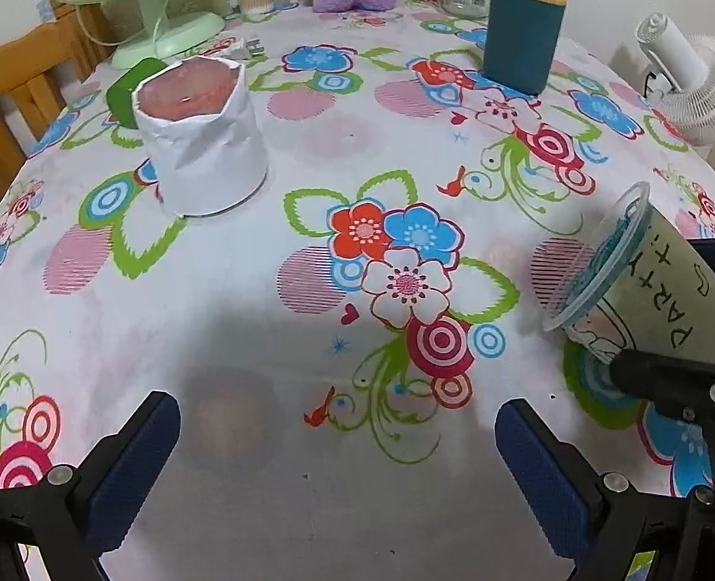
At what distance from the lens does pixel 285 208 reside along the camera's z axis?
203 millimetres

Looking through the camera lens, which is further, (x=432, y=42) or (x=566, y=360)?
(x=432, y=42)

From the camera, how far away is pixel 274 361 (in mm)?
155

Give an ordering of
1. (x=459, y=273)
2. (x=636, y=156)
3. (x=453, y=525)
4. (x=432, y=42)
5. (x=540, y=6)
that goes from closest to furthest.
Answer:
(x=453, y=525) → (x=459, y=273) → (x=540, y=6) → (x=636, y=156) → (x=432, y=42)

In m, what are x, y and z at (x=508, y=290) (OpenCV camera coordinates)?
(0.072, 0.000, 0.172)

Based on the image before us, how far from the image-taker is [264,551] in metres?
0.111

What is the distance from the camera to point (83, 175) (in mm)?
238

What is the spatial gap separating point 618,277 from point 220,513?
164 millimetres

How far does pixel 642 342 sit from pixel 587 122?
0.249m

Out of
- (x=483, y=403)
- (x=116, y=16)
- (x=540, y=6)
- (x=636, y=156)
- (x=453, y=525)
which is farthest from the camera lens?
(x=116, y=16)

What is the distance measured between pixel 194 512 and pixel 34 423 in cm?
10.3

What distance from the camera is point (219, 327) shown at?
16.3 centimetres

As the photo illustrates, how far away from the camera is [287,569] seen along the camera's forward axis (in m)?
0.107

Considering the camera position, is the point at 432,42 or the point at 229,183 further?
the point at 432,42

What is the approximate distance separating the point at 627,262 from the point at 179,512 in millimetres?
185

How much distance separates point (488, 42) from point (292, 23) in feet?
0.894

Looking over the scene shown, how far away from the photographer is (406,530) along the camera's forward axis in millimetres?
116

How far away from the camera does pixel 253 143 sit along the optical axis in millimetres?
187

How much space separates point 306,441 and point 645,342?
13.1 cm

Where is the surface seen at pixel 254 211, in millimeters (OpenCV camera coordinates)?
(-57, -44, 203)

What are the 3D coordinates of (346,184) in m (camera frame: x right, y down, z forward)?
(-0.006, -0.061, 0.213)

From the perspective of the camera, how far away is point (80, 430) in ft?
0.433

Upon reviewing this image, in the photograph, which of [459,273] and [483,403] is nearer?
[483,403]
